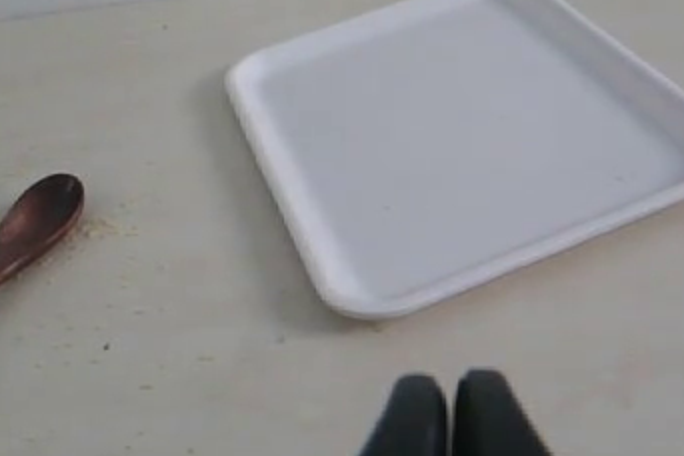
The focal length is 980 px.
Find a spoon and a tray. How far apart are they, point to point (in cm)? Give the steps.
Spoon: pixel (43, 217), depth ≈ 47.6 cm
Tray: pixel (455, 133), depth ≈ 49.3 cm
Offset in the image plane ≈ 20.2 cm
Depth offset = 49.3 - 47.6 = 1.7 cm
Straight-line distance = √(offset in the image plane² + depth offset²) = √(20.2² + 1.7²) = 20.3 cm
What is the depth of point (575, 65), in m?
0.527
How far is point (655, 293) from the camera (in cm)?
37.9
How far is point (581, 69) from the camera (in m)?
0.522
